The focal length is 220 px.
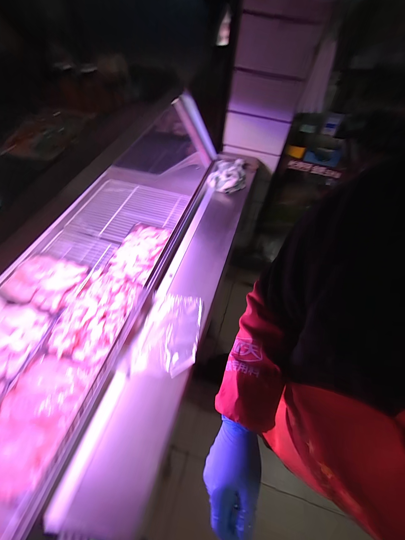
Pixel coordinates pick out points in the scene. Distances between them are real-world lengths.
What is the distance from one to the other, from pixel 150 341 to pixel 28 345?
0.54 m

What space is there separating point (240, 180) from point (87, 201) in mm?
859

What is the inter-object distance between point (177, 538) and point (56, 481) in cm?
115.0

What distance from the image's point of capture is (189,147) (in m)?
1.67

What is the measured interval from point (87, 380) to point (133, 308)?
330 mm

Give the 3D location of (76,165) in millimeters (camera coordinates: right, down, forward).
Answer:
(-372, -308, 650)

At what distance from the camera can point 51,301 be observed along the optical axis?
3.037 ft

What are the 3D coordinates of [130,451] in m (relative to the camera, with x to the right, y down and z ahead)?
(-0.173, 0.434, 0.527)

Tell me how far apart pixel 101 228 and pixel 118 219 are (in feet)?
0.34

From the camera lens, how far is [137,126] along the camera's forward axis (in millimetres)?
1438

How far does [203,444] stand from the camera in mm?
1156

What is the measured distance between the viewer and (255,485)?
0.31 m

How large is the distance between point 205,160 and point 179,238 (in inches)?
19.97

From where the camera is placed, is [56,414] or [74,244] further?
[74,244]

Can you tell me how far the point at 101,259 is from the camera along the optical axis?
3.559 ft

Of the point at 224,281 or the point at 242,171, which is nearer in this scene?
the point at 242,171

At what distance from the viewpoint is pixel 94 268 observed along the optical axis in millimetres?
1045

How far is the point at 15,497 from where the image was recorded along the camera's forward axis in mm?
586

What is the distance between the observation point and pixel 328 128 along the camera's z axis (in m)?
1.20

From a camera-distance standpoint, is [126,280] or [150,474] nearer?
[150,474]

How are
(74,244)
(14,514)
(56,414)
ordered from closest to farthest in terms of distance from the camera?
(14,514) → (56,414) → (74,244)

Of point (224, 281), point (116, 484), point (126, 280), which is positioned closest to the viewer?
point (116, 484)

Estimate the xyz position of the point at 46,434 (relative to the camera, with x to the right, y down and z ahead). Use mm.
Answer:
(-477, 506, 674)
